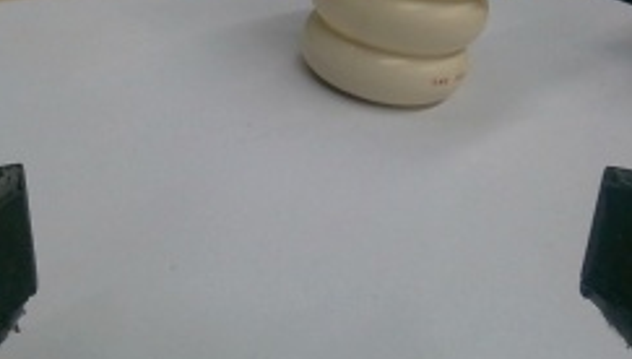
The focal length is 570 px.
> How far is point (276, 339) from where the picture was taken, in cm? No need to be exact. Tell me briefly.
Point (276, 339) lies at roughly 19 centimeters from the camera.
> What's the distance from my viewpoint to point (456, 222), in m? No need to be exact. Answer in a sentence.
Seen from the camera, point (456, 222) lies at a depth of 0.26 meters.
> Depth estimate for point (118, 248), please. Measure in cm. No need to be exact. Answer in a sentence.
From where the picture was taken, point (118, 248) is about 21 centimeters away.
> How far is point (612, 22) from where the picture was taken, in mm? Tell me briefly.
Point (612, 22) lies at roughly 561 millimeters from the camera.
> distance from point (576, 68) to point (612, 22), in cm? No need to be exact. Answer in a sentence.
The actual distance between point (576, 68) and point (612, 22) is close to 16 centimeters.
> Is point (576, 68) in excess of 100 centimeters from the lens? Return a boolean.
False
